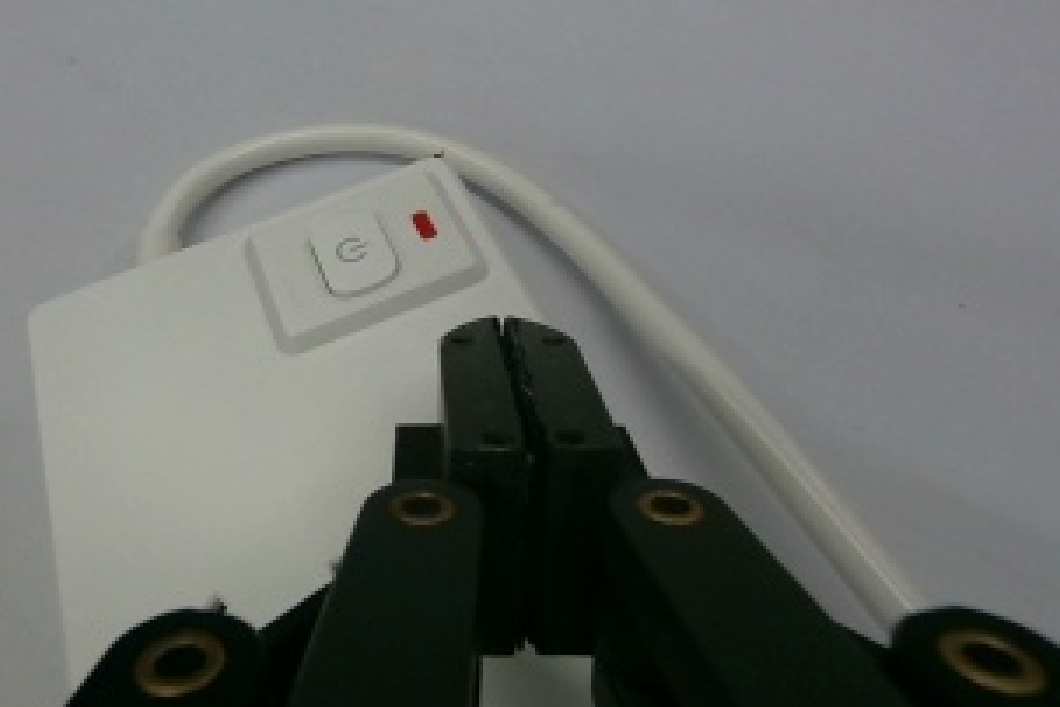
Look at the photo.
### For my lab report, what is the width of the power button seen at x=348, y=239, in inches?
0.5 in

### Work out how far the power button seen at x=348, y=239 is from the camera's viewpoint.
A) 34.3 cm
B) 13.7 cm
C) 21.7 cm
B

